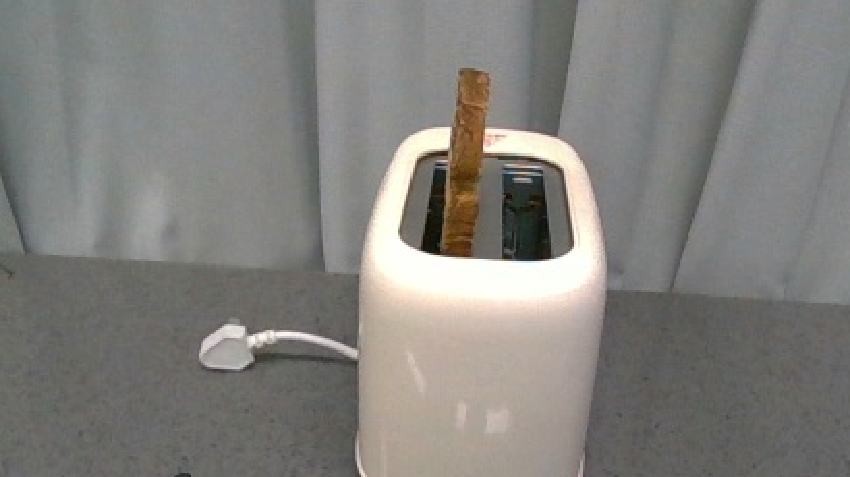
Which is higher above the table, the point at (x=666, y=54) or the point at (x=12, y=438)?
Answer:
The point at (x=666, y=54).
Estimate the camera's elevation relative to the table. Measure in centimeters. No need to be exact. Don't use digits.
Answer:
Thirty-five centimetres.
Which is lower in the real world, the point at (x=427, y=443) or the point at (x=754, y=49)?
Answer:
The point at (x=427, y=443).
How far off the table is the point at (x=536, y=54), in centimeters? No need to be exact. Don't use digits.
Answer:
Nineteen centimetres.
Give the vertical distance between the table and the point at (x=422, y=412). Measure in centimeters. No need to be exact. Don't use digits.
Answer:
Eight centimetres.
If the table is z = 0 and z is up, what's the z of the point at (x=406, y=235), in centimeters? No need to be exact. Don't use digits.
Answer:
Sixteen centimetres.
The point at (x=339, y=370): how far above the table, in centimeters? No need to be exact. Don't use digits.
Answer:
Zero centimetres.
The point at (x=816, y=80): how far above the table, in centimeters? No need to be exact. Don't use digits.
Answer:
Twenty centimetres.
